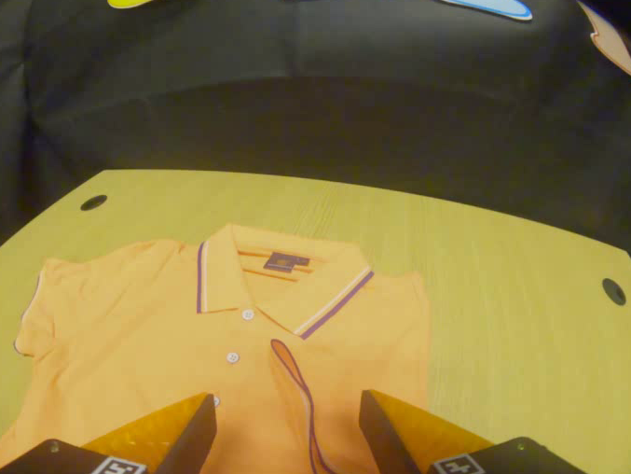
From this vantage point, how far off is the spot at (258, 195), in millimeters? Just the number.
407
Give me the depth of the spot at (197, 401). Answer in millimeters. Just the number.
117
I want to know how far the spot at (516, 160) is from the camera. Answer in millimeters. Just the number.
347
Let me check the distance from the spot at (258, 195) to the spot at (516, 160). Answer in millimeters. Just the number.
381
Along the viewing direction, how far away is the spot at (454, 463), in millimeters? Just the number.
59
What is the distance between the spot at (328, 236) and the spot at (454, 463), measured point to point, in millimeters? Just the number.
286
At what distance from the camera does the spot at (390, 180) appear, in millimeters? Just the number.
427
